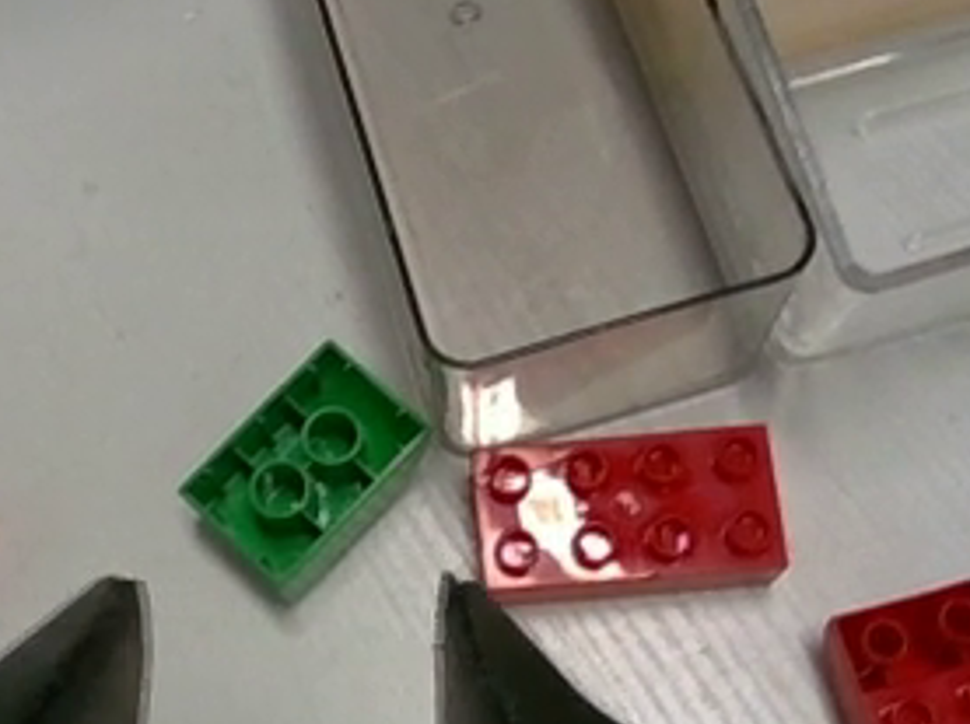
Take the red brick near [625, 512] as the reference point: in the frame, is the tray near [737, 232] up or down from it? up
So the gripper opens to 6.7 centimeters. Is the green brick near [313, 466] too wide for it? no
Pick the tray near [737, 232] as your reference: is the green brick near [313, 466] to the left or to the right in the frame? left
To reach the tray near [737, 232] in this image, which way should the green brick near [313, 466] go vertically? up
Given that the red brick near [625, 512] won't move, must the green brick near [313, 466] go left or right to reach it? right
